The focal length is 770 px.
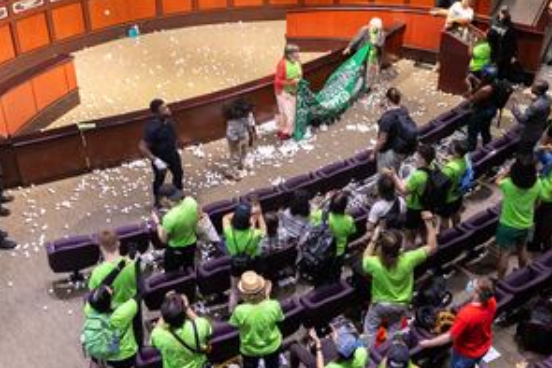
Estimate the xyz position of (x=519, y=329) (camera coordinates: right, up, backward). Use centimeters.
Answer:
(235, -141, -724)

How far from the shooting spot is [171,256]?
7551 millimetres

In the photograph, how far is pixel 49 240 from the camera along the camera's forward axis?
905cm

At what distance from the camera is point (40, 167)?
9966mm

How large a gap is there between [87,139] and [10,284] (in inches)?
94.2

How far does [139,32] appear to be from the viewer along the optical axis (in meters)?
14.9

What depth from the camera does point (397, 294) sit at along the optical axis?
21.2 feet

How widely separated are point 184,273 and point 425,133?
407 centimetres

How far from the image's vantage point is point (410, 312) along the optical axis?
24.2 feet

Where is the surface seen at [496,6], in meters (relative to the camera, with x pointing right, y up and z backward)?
(4.36, 3.51, -14.82)

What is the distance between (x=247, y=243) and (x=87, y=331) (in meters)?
1.60

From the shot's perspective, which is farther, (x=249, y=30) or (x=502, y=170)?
(x=249, y=30)

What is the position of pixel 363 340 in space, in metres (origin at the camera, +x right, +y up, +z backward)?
(0.78, -1.39, -6.74)

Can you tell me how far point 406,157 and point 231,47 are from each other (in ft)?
20.4

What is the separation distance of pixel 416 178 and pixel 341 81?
14.0 feet

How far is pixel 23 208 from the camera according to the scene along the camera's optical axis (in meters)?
9.65

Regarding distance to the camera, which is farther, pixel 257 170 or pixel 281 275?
pixel 257 170

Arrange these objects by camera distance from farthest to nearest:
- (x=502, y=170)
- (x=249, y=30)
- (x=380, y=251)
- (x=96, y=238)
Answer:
(x=249, y=30)
(x=502, y=170)
(x=96, y=238)
(x=380, y=251)

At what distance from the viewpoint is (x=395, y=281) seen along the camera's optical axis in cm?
639

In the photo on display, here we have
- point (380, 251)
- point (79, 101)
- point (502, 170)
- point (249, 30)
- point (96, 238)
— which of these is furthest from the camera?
point (249, 30)

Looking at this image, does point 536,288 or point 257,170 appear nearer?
point 536,288

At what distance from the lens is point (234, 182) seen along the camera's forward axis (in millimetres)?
10164

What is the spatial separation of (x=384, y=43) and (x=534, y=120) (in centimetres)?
468
